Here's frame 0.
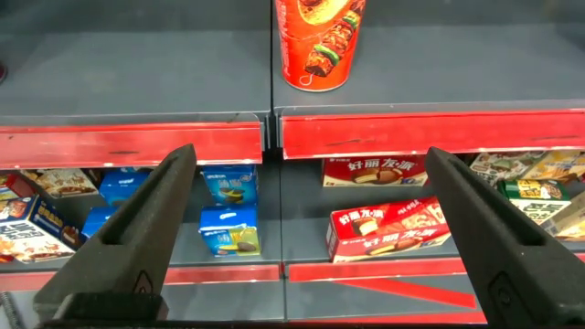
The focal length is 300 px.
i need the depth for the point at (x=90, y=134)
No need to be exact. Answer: Depth: 27 cm.
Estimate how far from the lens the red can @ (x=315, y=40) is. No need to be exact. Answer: The depth is 25 cm.
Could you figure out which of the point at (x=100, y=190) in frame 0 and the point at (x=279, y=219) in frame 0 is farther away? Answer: the point at (x=279, y=219) in frame 0
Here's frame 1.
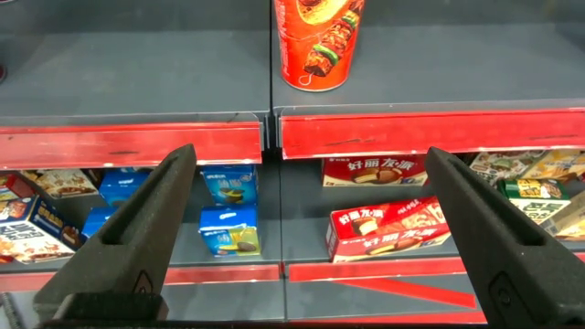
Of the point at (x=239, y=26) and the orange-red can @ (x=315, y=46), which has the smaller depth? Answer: The orange-red can @ (x=315, y=46) is in front.
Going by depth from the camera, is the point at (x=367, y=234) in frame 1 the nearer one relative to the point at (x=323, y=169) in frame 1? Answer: yep
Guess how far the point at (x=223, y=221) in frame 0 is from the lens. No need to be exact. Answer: Estimated at 51 cm.
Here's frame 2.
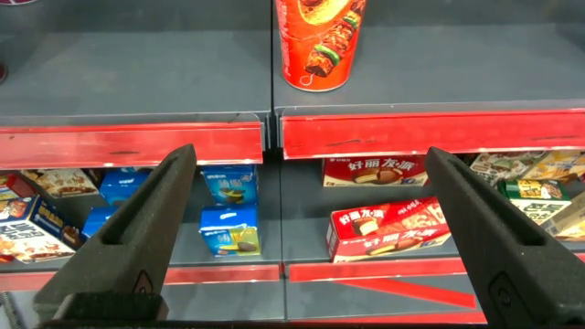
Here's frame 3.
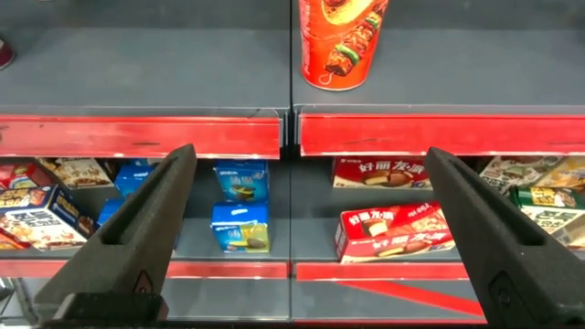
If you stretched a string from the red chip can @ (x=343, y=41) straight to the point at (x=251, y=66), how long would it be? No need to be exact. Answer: Just about 11 cm.
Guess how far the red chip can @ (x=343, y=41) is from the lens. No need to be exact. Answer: Estimated at 26 cm.
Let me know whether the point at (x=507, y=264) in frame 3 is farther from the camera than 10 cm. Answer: nope
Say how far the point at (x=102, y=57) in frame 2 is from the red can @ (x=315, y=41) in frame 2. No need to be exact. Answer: Roughly 24 cm in a straight line.
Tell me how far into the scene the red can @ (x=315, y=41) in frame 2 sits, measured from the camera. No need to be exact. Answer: The camera is 25 cm from the red can @ (x=315, y=41) in frame 2.
